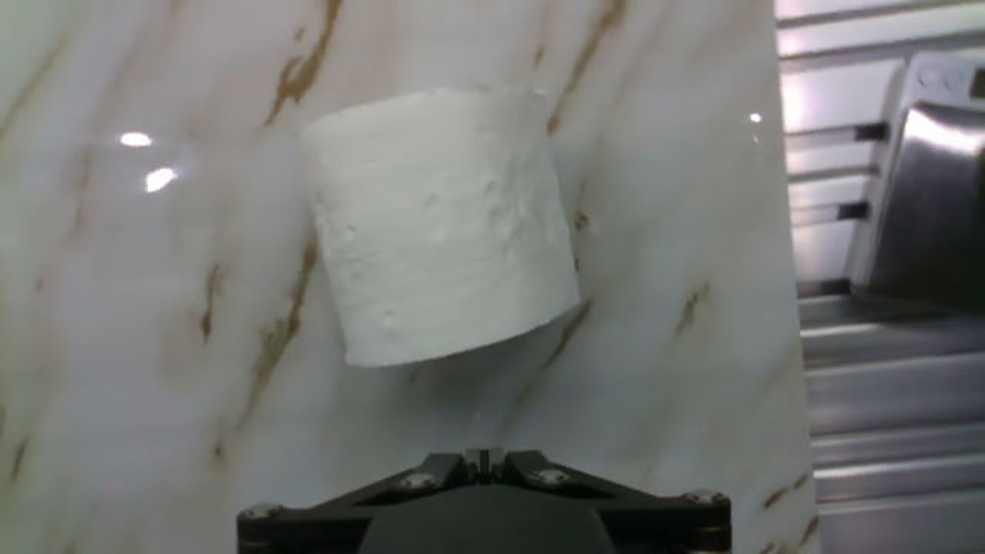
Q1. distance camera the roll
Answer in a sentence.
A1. Looking through the camera, the roll is about 28.2 centimeters away.

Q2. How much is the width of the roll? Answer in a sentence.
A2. The true width of the roll is 11.2 centimeters.

